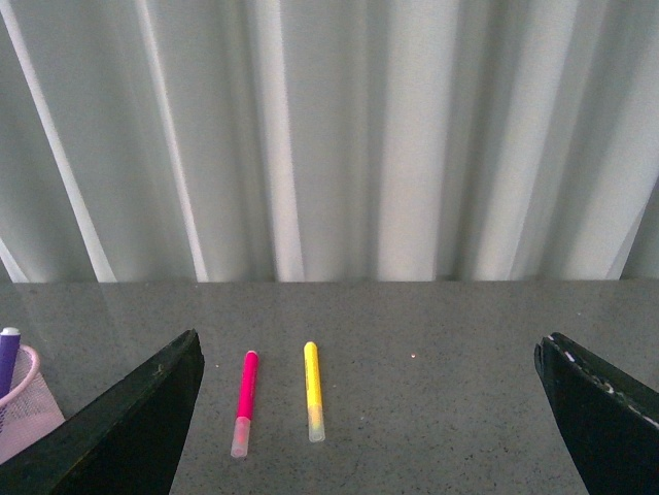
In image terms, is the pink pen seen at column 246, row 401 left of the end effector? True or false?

true

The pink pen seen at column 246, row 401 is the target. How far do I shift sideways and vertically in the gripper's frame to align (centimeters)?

left 9.7 centimeters / down 28.3 centimeters

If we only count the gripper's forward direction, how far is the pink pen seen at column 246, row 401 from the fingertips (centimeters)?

about 21.9 centimeters

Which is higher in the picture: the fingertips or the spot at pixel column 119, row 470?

the fingertips

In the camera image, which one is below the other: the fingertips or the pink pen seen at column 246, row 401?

the pink pen seen at column 246, row 401

